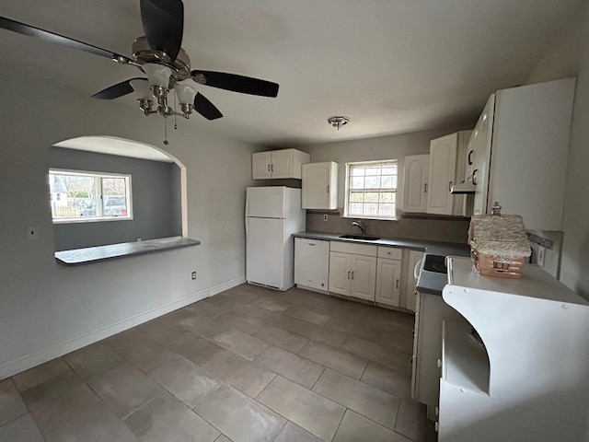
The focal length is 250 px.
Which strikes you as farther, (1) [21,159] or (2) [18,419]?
(1) [21,159]

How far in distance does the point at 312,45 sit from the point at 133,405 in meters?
2.67

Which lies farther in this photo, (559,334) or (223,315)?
(223,315)

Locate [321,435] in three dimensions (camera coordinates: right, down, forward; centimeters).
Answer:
(16, 130, 150)

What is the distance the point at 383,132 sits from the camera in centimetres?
341

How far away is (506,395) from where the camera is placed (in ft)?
3.13

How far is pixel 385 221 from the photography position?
147 inches

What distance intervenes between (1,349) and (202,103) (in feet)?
8.12

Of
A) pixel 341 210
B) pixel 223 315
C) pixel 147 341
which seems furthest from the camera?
pixel 341 210

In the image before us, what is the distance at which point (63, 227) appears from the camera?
4734 millimetres

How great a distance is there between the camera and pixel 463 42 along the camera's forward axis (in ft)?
4.90

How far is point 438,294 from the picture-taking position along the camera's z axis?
151cm

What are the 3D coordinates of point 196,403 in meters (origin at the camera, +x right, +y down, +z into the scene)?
(-0.69, 1.28, 1.72)

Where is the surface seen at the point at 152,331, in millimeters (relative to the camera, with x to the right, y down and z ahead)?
(-1534, 1196, 2658)

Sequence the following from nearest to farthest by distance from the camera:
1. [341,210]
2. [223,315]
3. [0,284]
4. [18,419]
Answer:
[18,419] < [0,284] < [223,315] < [341,210]

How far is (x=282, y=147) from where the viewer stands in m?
4.53

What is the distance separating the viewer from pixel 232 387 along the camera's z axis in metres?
1.89

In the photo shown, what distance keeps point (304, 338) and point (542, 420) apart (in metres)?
1.89

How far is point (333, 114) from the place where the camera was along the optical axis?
2.74 metres

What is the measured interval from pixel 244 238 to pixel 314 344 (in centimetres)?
227

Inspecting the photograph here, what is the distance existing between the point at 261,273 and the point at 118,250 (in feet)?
6.54

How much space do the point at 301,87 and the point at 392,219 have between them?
2359 millimetres

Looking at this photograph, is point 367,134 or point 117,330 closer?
point 117,330
